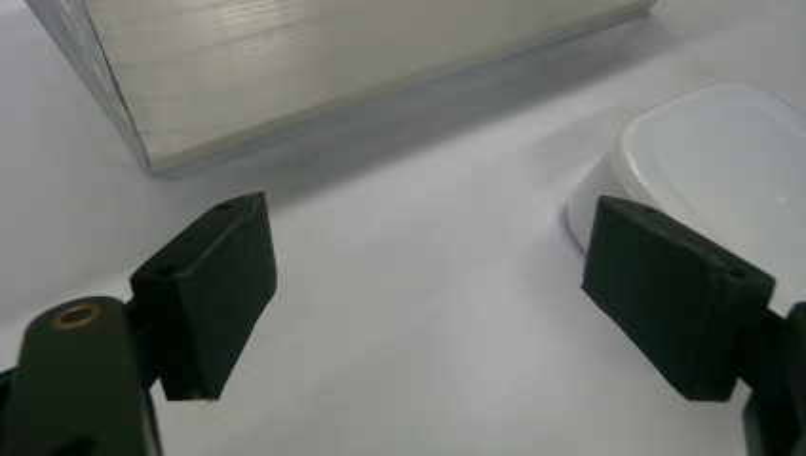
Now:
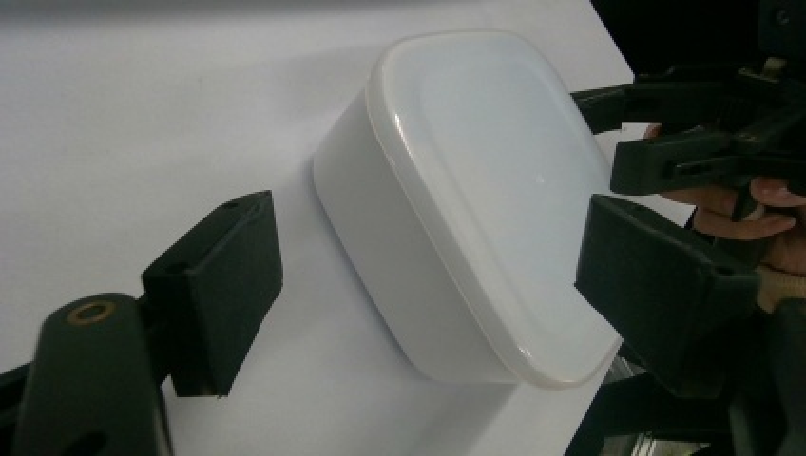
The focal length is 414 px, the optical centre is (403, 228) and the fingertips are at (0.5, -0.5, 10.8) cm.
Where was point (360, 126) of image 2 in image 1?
[602, 173]
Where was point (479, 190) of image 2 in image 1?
[716, 211]
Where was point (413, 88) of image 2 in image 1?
[646, 141]
